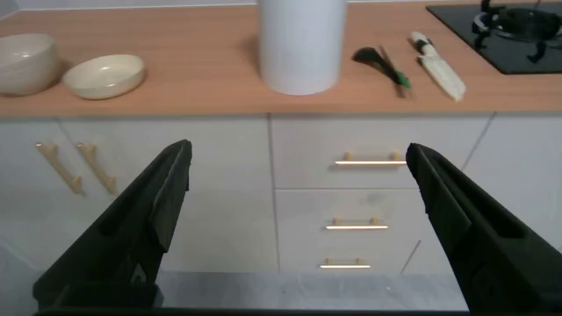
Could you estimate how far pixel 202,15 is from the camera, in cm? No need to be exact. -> 74 cm or so.
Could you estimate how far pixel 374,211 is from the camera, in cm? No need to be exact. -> 63 cm or so.
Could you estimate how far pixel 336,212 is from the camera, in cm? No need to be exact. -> 64 cm or so.
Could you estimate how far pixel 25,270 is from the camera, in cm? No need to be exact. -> 86 cm or so.
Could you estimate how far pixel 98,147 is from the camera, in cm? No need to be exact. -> 52 cm or so.
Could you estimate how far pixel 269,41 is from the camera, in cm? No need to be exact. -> 40 cm or so.
